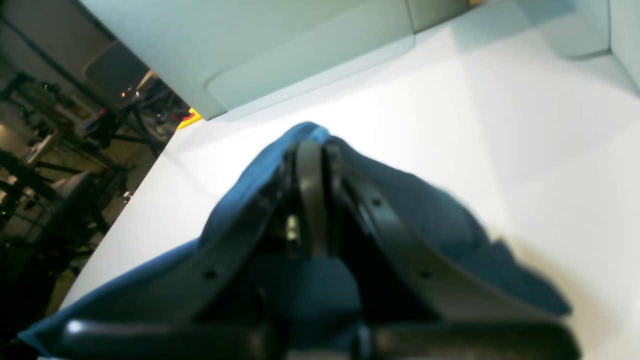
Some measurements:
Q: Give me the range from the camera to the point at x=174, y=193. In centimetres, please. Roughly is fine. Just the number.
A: 68
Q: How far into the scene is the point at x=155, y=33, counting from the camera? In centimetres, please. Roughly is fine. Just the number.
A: 65
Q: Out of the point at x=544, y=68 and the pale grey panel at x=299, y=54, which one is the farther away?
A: pale grey panel at x=299, y=54
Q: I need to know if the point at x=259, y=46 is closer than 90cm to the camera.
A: Yes
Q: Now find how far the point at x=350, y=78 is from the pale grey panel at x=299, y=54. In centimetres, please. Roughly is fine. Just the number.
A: 16
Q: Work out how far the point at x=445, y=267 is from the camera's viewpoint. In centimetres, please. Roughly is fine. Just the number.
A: 6
